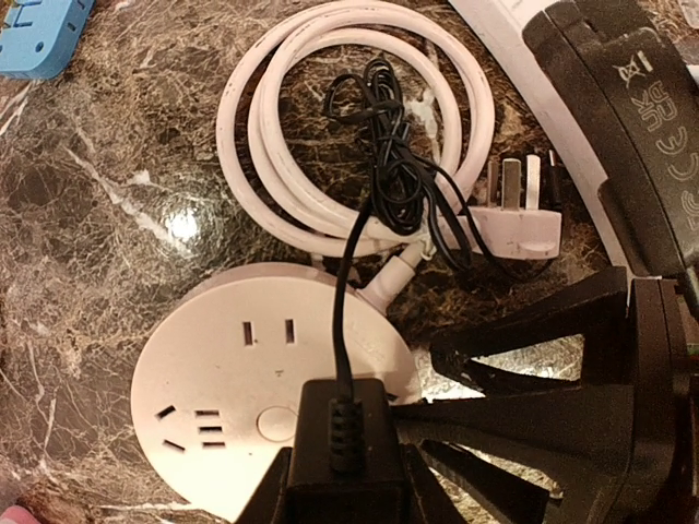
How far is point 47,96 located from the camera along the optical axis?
0.136m

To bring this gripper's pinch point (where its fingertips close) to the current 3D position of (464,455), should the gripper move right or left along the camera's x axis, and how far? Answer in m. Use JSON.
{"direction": "right", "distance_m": 0.039}

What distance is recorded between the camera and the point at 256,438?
0.368 ft

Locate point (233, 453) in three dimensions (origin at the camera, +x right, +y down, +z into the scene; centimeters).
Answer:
(-3.6, 6.4, 11.2)

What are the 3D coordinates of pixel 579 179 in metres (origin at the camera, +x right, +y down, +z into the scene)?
(0.105, -0.037, 0.139)

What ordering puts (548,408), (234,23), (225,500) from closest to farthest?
1. (548,408)
2. (225,500)
3. (234,23)

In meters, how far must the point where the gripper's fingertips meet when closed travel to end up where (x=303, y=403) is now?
0.021

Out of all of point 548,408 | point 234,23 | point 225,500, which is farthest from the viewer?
point 234,23

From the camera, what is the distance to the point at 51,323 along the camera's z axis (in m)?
0.150

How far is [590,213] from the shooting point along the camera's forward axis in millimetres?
145

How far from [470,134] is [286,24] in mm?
89

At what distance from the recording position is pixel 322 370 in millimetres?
113

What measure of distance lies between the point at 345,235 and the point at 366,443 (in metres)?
0.077

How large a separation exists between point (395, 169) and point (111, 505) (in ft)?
0.784

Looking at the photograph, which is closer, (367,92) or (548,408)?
(548,408)

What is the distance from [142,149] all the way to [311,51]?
83 mm

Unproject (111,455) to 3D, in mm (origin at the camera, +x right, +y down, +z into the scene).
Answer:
(-124, 104, 159)

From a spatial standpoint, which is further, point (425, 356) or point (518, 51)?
point (425, 356)

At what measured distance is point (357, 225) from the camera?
0.412ft

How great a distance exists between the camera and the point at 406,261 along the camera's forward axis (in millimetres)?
140

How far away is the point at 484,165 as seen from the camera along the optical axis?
14.2cm

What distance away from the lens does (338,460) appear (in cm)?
7.1

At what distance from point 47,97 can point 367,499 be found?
0.702ft

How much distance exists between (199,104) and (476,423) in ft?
0.500

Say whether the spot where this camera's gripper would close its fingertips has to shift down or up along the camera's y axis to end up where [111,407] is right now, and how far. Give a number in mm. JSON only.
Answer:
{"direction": "down", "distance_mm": 19}

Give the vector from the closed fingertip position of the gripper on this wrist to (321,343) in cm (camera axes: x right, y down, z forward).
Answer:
(-0.8, -3.0, 1.9)

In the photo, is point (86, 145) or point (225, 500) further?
point (86, 145)
